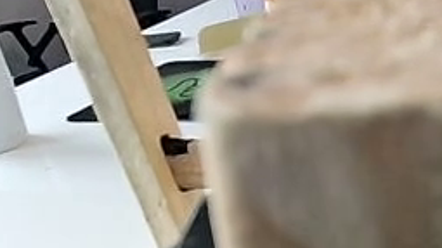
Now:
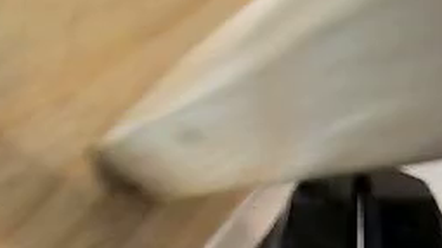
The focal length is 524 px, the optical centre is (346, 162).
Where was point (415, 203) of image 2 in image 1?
on the gripper
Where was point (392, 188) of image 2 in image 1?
on the gripper
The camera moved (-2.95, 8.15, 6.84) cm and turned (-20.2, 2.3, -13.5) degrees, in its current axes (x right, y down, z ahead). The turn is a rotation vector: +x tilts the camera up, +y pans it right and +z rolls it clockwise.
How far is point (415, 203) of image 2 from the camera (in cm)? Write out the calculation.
Match in image 1: it moves with the camera, so can't triangulate
Depth by eye ≈ 7.6 cm
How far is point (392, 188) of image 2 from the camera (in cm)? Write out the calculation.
Match in image 1: it moves with the camera, so can't triangulate
Depth by eye ≈ 7.8 cm
